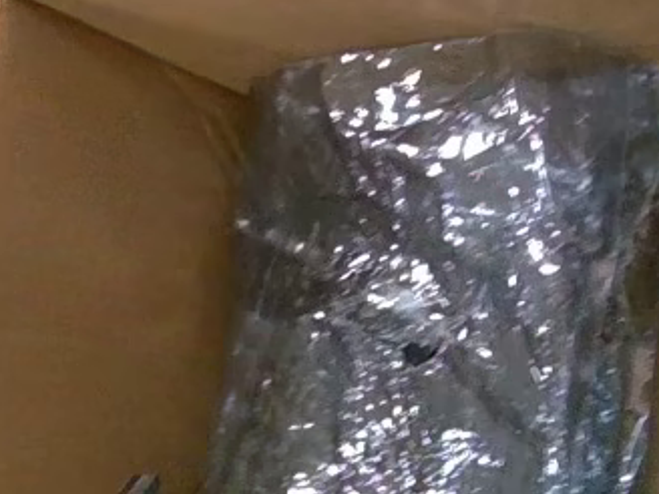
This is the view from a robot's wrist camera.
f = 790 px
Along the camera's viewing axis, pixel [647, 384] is 213 mm out.
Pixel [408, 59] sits 234 mm from the camera.
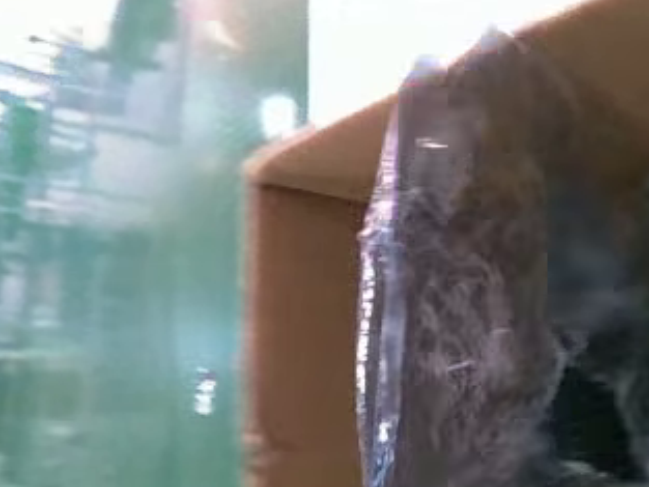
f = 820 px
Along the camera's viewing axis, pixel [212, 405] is 2349 mm out.
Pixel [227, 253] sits 2395 mm from the camera.
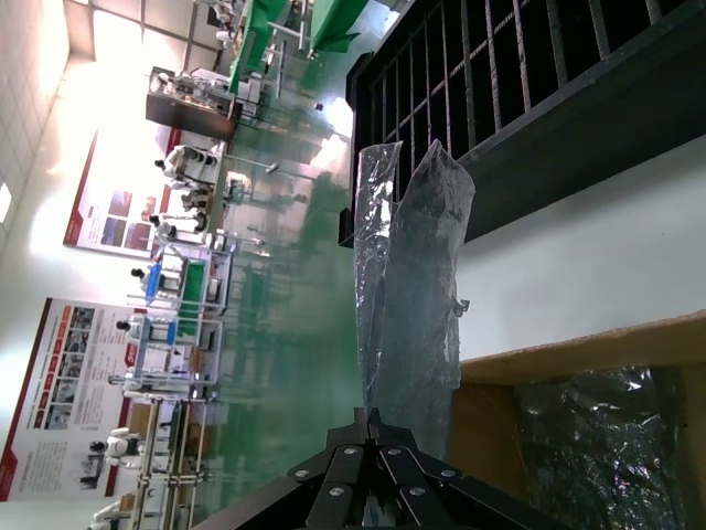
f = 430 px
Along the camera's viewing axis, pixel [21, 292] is 6183 mm out.
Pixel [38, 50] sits 5973 mm from the camera.
